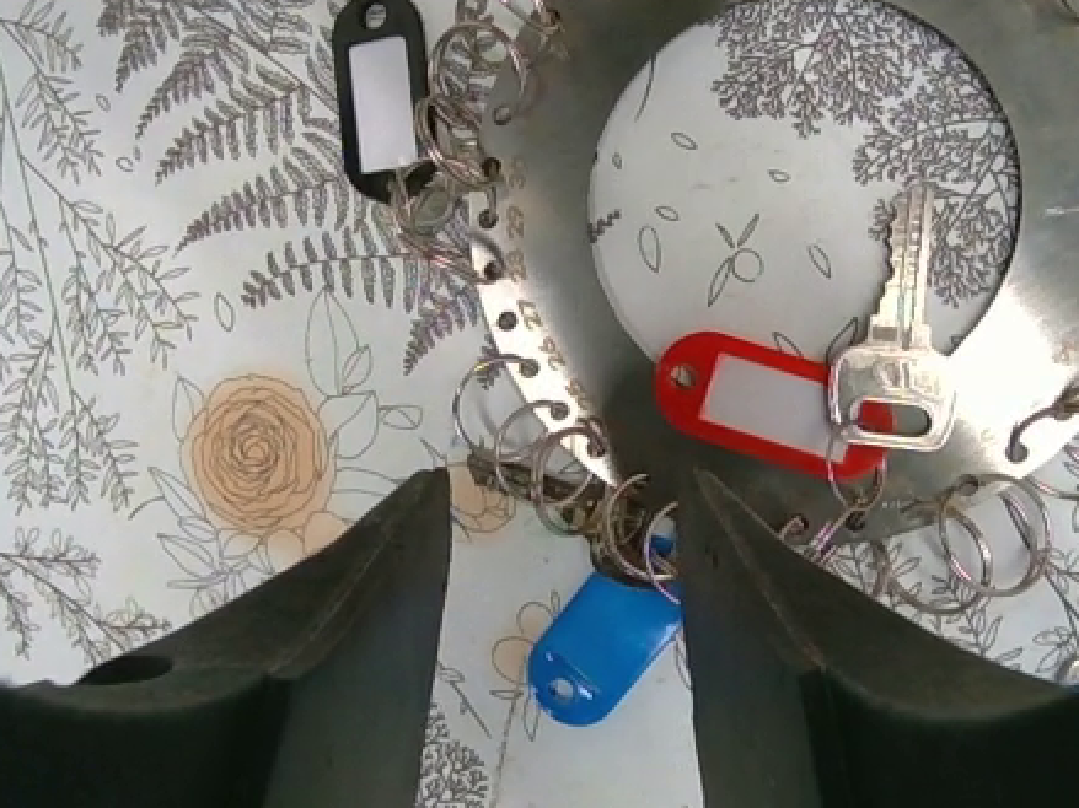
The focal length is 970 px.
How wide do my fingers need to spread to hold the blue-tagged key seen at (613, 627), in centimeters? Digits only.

2.2

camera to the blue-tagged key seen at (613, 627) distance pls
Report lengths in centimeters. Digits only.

21.1

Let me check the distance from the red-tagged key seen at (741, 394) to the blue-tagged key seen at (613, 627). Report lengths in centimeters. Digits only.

5.8

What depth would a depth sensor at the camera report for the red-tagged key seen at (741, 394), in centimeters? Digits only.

20.1

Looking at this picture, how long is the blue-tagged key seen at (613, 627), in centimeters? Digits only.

3.6

